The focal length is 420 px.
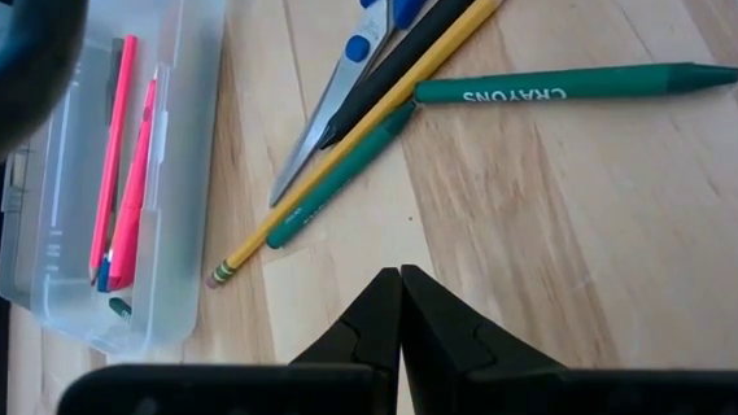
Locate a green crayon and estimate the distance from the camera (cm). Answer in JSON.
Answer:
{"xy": [577, 83], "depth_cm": 11.8}

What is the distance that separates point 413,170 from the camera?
0.154 metres

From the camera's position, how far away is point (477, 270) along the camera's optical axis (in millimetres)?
136

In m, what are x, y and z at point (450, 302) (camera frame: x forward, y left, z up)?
(0.082, -0.016, -0.019)

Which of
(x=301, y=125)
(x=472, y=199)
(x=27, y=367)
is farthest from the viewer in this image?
(x=27, y=367)

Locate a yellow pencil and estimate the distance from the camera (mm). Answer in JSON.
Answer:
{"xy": [361, 126], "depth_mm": 164}

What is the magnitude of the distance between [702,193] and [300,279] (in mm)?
142

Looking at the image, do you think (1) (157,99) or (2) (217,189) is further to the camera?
(2) (217,189)

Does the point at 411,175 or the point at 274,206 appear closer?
the point at 411,175

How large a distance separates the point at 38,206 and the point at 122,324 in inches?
7.61

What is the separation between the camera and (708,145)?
0.104 metres

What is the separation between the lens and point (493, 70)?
140mm

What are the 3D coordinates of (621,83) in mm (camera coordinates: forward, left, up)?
(112, -67, 33)

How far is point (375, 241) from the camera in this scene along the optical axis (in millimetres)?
161

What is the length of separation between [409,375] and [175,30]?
0.197 metres

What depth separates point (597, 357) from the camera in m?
0.113

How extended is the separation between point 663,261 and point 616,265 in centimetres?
1.1

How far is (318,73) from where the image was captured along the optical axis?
0.623 feet

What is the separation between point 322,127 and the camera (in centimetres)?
17.9
